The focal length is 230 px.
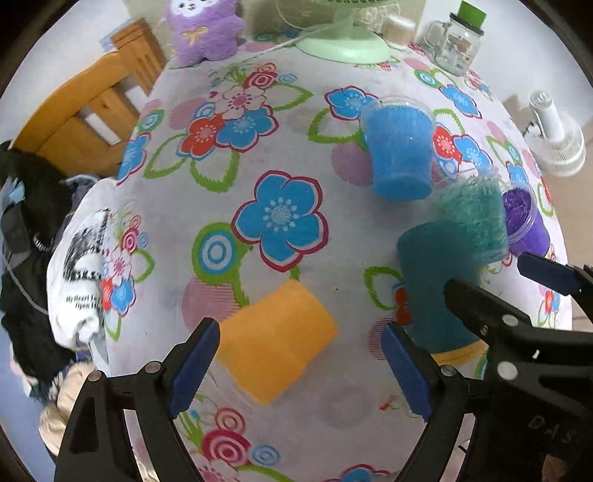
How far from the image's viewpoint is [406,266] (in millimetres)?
164

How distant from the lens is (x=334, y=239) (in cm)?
19.7

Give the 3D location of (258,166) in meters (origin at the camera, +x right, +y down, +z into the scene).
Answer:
(-0.040, -0.092, 0.215)

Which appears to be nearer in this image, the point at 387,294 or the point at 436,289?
the point at 436,289

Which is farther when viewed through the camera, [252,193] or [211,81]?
[211,81]

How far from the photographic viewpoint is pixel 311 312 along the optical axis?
14.5 cm

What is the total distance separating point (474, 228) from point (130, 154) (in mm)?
409

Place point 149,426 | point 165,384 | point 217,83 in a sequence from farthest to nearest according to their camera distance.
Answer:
point 217,83 > point 165,384 > point 149,426

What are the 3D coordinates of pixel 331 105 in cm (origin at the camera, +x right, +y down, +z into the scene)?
(4.0, -18.7, 23.2)

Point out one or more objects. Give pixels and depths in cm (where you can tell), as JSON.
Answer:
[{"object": "wooden chair", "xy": [69, 139]}, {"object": "orange cup", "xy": [276, 340], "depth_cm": 13.1}]

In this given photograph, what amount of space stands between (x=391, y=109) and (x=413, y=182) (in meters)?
0.069

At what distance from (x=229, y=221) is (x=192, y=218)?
4.1 cm

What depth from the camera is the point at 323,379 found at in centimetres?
17.2

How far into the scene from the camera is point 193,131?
0.230 metres

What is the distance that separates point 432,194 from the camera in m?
0.205

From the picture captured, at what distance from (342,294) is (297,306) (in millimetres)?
57

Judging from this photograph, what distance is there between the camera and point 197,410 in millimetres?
166

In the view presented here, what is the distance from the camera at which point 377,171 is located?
6.73 inches
